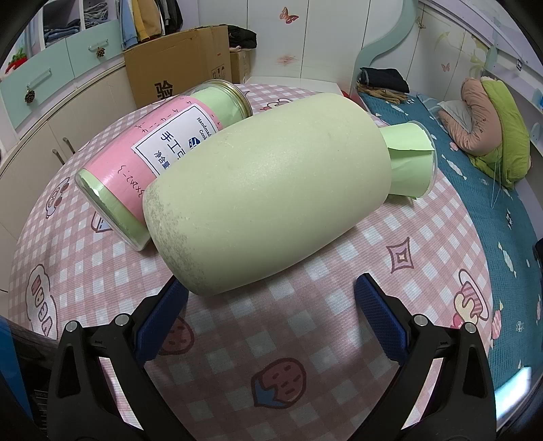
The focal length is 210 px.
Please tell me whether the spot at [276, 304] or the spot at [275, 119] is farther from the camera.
spot at [276, 304]

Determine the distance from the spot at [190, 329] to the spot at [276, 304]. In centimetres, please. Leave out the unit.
5.0

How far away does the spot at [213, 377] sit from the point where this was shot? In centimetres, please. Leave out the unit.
8.1

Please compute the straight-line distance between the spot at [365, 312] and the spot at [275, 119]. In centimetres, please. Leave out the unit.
10.3

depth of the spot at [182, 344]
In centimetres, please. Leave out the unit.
9.1

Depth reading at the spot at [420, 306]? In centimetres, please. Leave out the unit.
10.0

